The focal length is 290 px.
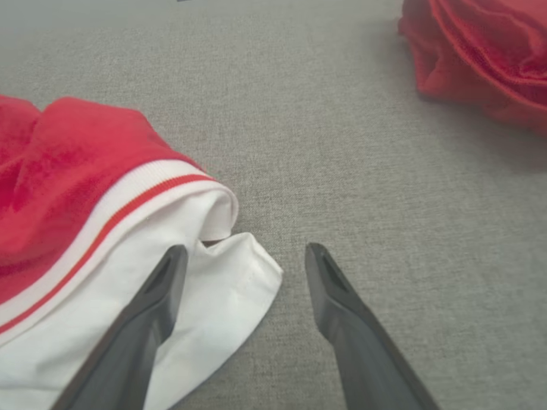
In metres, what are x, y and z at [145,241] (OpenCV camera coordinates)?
(-0.043, 0.012, 0.094)

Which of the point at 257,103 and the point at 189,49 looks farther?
the point at 189,49

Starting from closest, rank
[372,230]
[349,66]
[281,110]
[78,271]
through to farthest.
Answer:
[78,271] → [372,230] → [281,110] → [349,66]

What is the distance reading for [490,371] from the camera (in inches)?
4.17

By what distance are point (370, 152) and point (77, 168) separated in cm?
13.9

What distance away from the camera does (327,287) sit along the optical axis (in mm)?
84

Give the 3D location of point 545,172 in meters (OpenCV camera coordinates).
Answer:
(0.134, -0.016, 0.157)

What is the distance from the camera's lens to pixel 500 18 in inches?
5.51

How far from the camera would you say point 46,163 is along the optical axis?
98 millimetres

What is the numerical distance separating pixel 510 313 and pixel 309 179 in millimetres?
99

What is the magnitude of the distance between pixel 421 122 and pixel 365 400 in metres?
0.16

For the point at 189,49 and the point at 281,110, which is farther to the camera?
the point at 189,49

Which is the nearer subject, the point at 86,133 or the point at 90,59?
the point at 86,133

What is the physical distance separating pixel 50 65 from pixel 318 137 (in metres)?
0.25

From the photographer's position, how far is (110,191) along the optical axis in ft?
0.31

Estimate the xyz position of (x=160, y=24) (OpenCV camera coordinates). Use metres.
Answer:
(-0.107, -0.170, 0.276)

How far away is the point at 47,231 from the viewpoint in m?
0.09

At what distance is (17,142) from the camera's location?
0.380ft

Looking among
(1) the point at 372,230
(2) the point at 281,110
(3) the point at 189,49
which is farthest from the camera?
(3) the point at 189,49

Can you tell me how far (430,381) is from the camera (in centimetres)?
10.5

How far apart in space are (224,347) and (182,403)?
0.087 ft

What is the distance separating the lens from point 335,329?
7.8 centimetres

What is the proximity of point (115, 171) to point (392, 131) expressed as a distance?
0.14 metres
